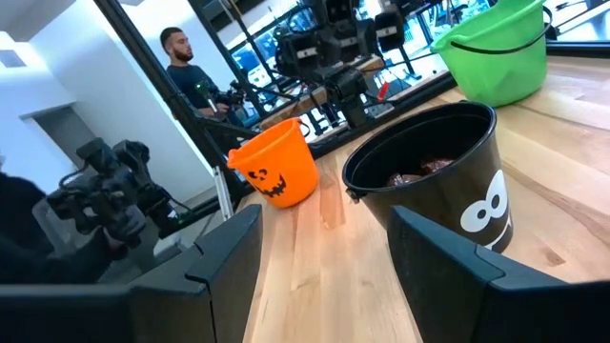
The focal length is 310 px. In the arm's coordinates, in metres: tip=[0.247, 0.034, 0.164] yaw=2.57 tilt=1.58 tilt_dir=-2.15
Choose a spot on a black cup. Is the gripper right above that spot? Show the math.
Black cup: pixel (430, 186)
Spot straight below the gripper: below the picture
Gap right in the picture ~ 0.056 m
Gap up in the picture ~ 0.117 m
Picture right, in the arm's axes = (cos(yaw), sin(yaw)) = (cos(2.57), sin(2.57)) = (-0.841, 0.541)
Picture up, in the arm's axes = (-sin(yaw), cos(yaw)) = (-0.541, -0.841)
Move = gap right * picture right + gap up * picture up = 0.056 * (-0.841, 0.541) + 0.117 * (-0.541, -0.841) = (-0.110, -0.068) m
Goal = tip + move = (0.247, 0.034) + (-0.110, -0.068) = (0.137, -0.034) m
Length of the move = sqrt((-0.110)**2 + (-0.068)**2) = 0.129 m
Lined up (within 0.02 m)? 0.129 >= 0.02, so no
